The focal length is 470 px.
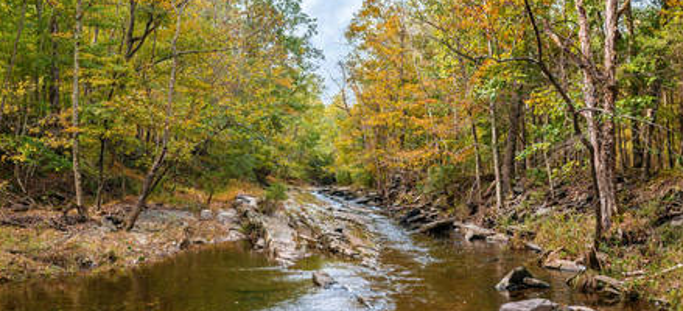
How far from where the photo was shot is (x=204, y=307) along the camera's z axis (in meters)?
8.53

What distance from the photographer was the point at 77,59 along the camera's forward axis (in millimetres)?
15783

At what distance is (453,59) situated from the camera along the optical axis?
15.1 metres

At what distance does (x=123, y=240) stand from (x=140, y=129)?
36.1ft

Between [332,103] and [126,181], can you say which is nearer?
[126,181]

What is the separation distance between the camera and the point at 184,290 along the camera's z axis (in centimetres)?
981

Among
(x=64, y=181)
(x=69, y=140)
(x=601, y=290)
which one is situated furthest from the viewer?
(x=64, y=181)

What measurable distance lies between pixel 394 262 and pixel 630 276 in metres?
6.05

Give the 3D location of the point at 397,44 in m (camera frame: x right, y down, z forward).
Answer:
(3.12, -6.17, 26.08)

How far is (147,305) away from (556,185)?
49.5ft

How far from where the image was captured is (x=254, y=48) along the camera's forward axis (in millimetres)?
18470

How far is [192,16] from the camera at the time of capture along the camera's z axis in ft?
67.1

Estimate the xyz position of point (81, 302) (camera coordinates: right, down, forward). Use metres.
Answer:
(-4.68, 2.65, 8.66)

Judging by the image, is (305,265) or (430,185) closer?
(305,265)

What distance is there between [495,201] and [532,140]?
174 inches

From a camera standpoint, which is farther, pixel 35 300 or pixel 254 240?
pixel 254 240

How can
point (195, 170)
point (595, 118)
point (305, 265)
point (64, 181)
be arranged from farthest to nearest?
point (195, 170) → point (64, 181) → point (305, 265) → point (595, 118)

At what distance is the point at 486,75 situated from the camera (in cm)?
1309

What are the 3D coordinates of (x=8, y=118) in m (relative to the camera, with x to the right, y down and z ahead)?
(-14.28, -1.57, 20.58)

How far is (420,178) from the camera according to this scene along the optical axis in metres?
30.1

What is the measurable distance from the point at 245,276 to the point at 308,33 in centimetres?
2692

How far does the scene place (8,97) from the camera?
51.3 ft

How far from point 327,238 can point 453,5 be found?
8.47 m
